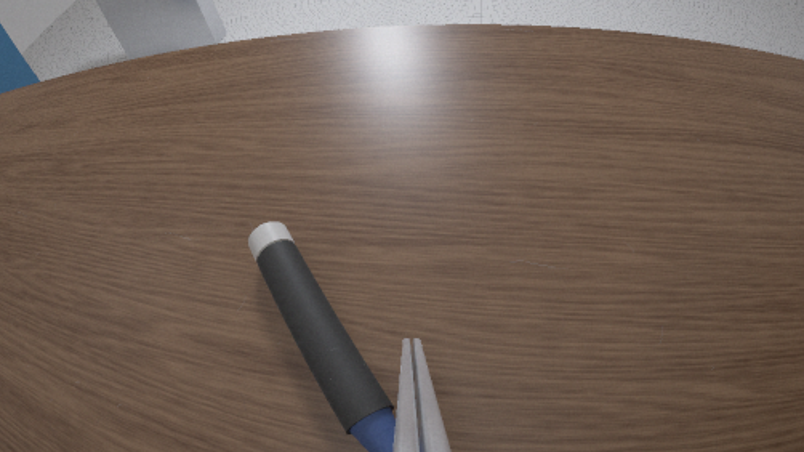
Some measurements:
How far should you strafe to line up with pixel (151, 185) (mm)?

Looks like 141 mm to the left.

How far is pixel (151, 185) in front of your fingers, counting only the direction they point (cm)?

9.6 cm or so.

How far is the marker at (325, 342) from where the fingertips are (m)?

Roughly 0.027 m.

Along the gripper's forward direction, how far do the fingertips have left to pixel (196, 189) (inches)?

Approximately 3.4 in.

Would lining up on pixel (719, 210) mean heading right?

Yes

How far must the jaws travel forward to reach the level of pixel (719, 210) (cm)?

About 2.8 cm.

